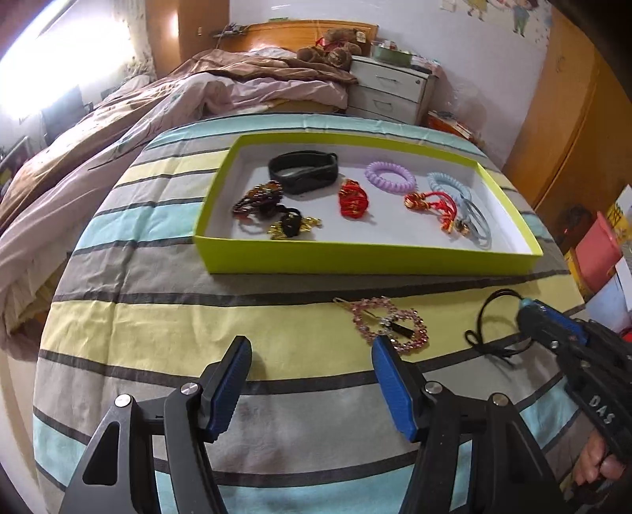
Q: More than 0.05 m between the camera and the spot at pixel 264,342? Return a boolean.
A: true
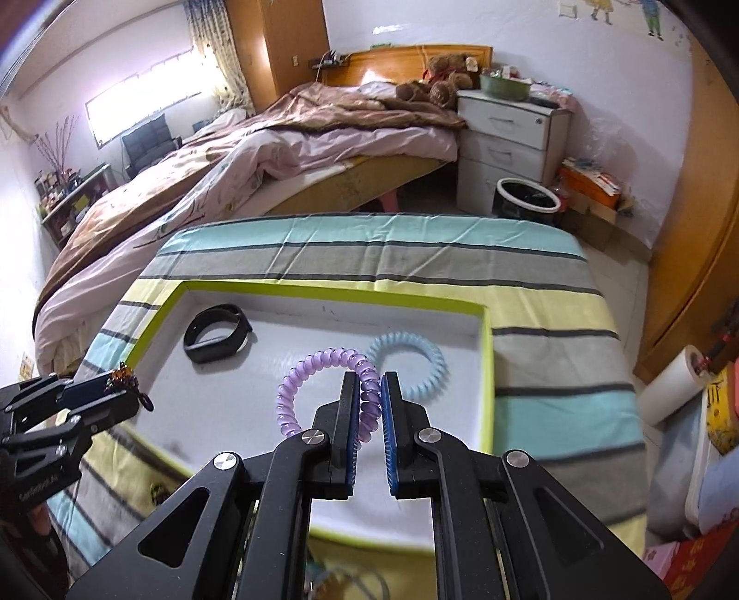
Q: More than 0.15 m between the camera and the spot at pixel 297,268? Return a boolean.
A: true
